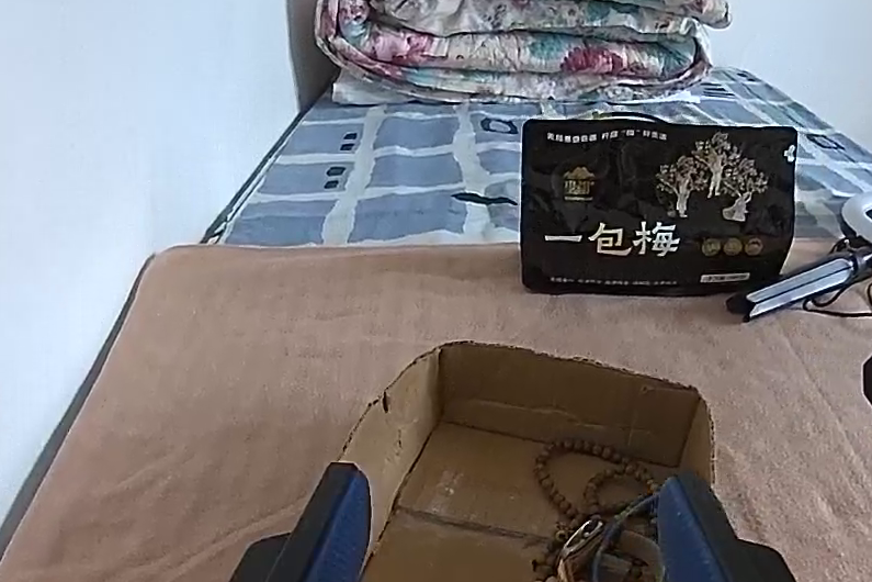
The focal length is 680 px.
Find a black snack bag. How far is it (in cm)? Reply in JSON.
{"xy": [625, 203], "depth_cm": 54.6}
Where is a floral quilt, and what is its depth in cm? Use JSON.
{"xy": [491, 10], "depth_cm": 110.8}
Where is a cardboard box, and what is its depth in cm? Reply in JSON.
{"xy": [449, 447], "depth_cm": 40.7}
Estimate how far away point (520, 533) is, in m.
0.350
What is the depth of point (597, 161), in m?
0.534
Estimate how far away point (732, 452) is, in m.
0.415
